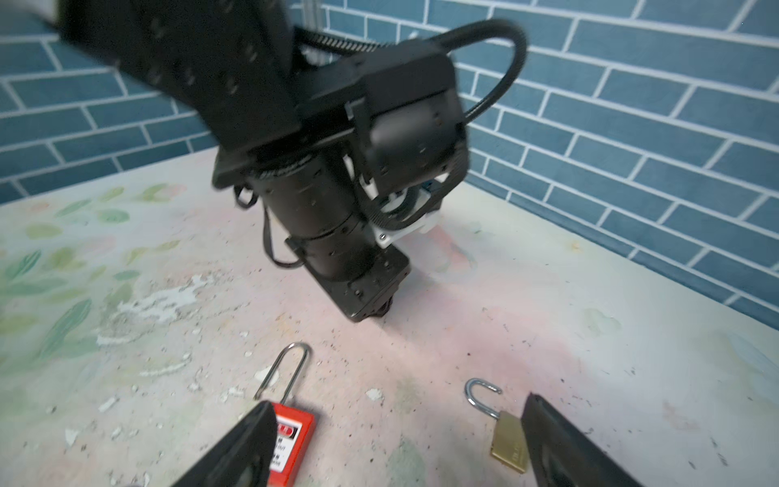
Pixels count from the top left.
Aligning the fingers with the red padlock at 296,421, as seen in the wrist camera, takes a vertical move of 11.9 centimeters down.
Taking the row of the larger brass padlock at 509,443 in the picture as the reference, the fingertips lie above it.
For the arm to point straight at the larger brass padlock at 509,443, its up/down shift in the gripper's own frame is 14.5 centimeters down.
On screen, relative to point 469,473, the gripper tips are higher.
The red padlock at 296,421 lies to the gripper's left.
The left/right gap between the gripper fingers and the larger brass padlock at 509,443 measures 9.6 centimeters right.
